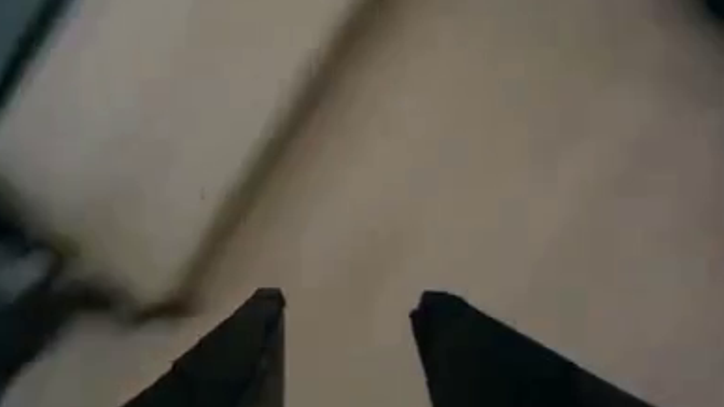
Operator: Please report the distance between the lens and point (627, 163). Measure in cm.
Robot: 34.9 centimeters
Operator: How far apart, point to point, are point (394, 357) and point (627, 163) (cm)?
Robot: 17.0 centimeters
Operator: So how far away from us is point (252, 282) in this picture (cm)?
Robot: 39.0 centimeters
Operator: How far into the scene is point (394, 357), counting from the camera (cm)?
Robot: 36.0 centimeters
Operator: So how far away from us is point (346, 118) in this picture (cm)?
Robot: 39.8 centimeters
